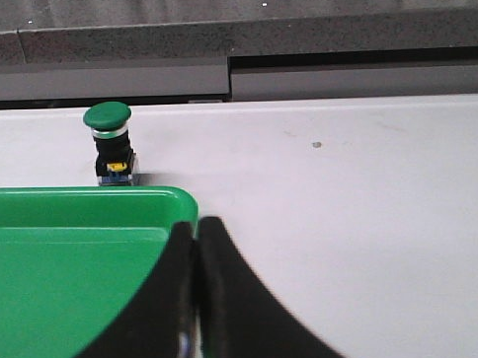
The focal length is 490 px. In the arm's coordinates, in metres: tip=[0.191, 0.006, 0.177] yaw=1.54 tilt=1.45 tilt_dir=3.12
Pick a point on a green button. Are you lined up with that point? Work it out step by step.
Green button: pixel (107, 115)
Where the gripper would land if lowered vertically: below the image
Offset right in the image ≈ -0.079 m
Offset up in the image ≈ 0.258 m
Image right, in the arm's axes = (cos(yaw), sin(yaw)) = (cos(1.54), sin(1.54)) = (0.031, 1.000)
Image up, in the arm's axes = (-sin(yaw), cos(yaw)) = (-1.000, 0.031)
Move = offset right · image right + offset up · image up = -0.079 · (0.031, 1.000) + 0.258 · (-1.000, 0.031) = (-0.260, -0.071) m
Target = tip + move = (0.191, 0.006) + (-0.260, -0.071) = (-0.069, -0.065) m
Distance to move = √((-0.260)² + (-0.071)²) = 0.270 m
Lined up (within 0.02 m)? 0.270 ≥ 0.02, so no
